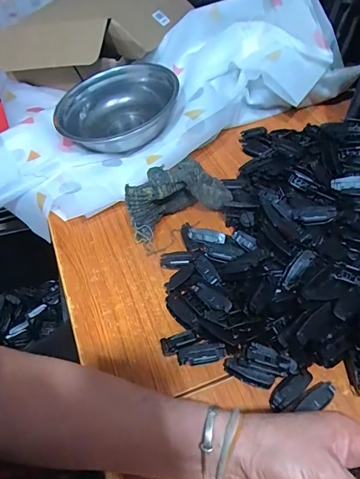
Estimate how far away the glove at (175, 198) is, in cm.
49.3
